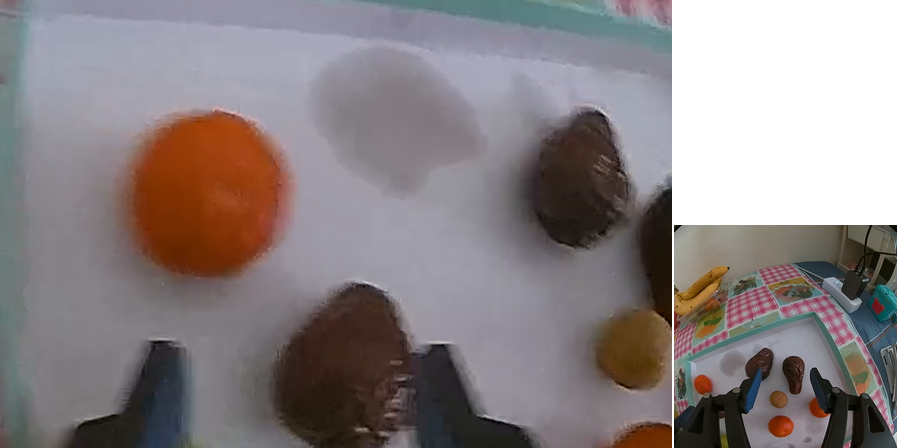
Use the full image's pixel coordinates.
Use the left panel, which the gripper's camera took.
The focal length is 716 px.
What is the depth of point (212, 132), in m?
0.16
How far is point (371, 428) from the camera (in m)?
0.15
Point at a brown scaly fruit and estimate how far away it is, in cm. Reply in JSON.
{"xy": [344, 384], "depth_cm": 15.3}
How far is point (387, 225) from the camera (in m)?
0.21
